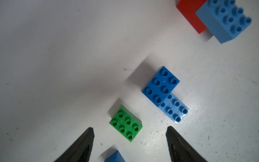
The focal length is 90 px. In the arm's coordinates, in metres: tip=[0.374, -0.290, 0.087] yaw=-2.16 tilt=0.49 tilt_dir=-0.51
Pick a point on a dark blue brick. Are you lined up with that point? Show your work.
Dark blue brick: at (160, 85)
Spot straight below the gripper: (131, 108)
Offset right in the picture ≈ 0.045 m
Offset up in the picture ≈ 0.042 m
Picture right, in the arm's axes = (cos(yaw), sin(yaw)) = (cos(-2.16), sin(-2.16)) = (-0.556, -0.831)
Picture up, in the arm's axes = (-sin(yaw), cos(yaw)) = (0.831, -0.556)
Move = offset right × picture right + offset up × picture up = 0.045 × (-0.556, -0.831) + 0.042 × (0.831, -0.556) = (0.010, -0.061) m
Target = tip + move = (0.374, -0.290) + (0.010, -0.061) = (0.384, -0.351) m
Distance to move = √(0.010² + (-0.061)²) = 0.062 m
Lined up (within 0.02 m)? 0.062 ≥ 0.02, so no
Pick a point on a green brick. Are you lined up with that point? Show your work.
Green brick: at (125, 123)
Spot straight below the gripper: (131, 108)
Offset right in the picture ≈ -0.007 m
Offset up in the picture ≈ -0.016 m
Picture right, in the arm's axes = (cos(yaw), sin(yaw)) = (cos(-2.16), sin(-2.16)) = (-0.556, -0.831)
Picture up, in the arm's axes = (-sin(yaw), cos(yaw)) = (0.831, -0.556)
Move = offset right × picture right + offset up × picture up = -0.007 × (-0.556, -0.831) + (-0.016) × (0.831, -0.556) = (-0.009, 0.015) m
Target = tip + move = (0.374, -0.290) + (-0.009, 0.015) = (0.365, -0.275) m
Distance to move = √((-0.009)² + 0.015²) = 0.017 m
Lined up (within 0.02 m)? 0.017 < 0.02, so yes
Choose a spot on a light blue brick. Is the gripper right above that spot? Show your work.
Light blue brick: at (175, 109)
Spot straight below the gripper: (131, 108)
Offset right in the picture ≈ 0.073 m
Offset up in the picture ≈ 0.004 m
Picture right, in the arm's axes = (cos(yaw), sin(yaw)) = (cos(-2.16), sin(-2.16)) = (-0.556, -0.831)
Picture up, in the arm's axes = (-sin(yaw), cos(yaw)) = (0.831, -0.556)
Move = offset right × picture right + offset up × picture up = 0.073 × (-0.556, -0.831) + 0.004 × (0.831, -0.556) = (-0.037, -0.063) m
Target = tip + move = (0.374, -0.290) + (-0.037, -0.063) = (0.337, -0.353) m
Distance to move = √((-0.037)² + (-0.063)²) = 0.073 m
Lined up (within 0.02 m)? 0.073 ≥ 0.02, so no
